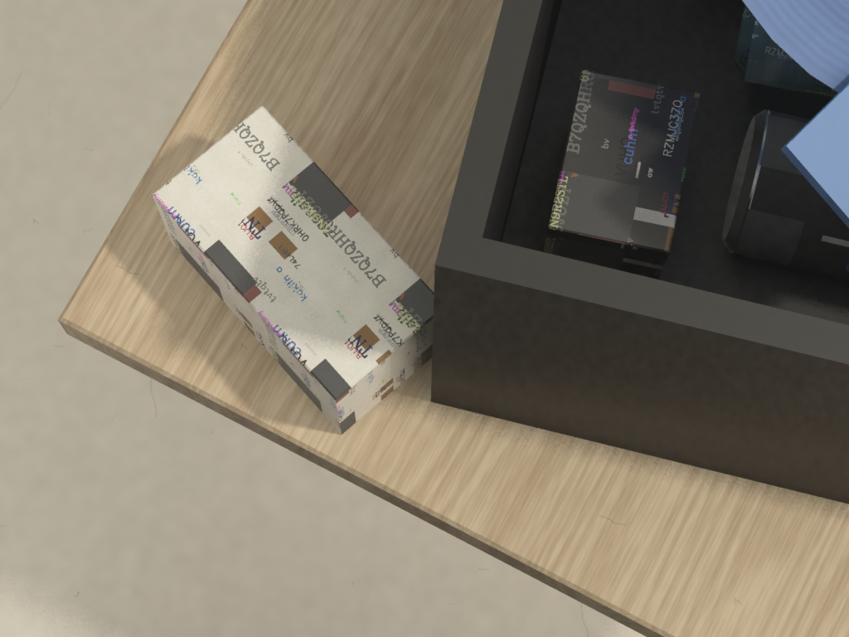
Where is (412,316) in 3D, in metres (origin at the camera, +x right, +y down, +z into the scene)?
(-0.005, -0.001, 0.850)

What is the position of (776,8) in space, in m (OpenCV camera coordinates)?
(0.132, -0.116, 0.754)

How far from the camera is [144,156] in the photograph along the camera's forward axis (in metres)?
1.651

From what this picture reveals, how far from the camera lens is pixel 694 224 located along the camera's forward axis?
36.75 inches

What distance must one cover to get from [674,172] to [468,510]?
0.177 m

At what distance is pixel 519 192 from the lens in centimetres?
93.7

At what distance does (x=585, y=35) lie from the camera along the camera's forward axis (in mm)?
958

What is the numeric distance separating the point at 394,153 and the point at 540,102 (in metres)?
0.073

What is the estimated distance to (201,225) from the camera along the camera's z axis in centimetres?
86.0

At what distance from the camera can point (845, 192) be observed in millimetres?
741

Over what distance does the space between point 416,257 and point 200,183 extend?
11.8 centimetres

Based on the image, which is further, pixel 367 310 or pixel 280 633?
pixel 280 633

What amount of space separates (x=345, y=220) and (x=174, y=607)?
76.1cm

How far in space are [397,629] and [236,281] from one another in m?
0.746

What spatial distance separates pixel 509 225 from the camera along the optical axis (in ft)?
3.061

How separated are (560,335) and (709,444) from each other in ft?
0.457

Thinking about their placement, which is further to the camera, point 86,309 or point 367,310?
point 86,309

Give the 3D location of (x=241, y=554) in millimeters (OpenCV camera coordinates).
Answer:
(-143, 184, 1567)

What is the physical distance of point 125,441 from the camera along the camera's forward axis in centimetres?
159.0

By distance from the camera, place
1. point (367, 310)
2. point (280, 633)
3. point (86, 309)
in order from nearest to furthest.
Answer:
1. point (367, 310)
2. point (86, 309)
3. point (280, 633)

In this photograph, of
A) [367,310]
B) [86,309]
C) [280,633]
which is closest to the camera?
[367,310]

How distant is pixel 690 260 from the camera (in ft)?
3.048

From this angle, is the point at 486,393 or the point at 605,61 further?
the point at 605,61
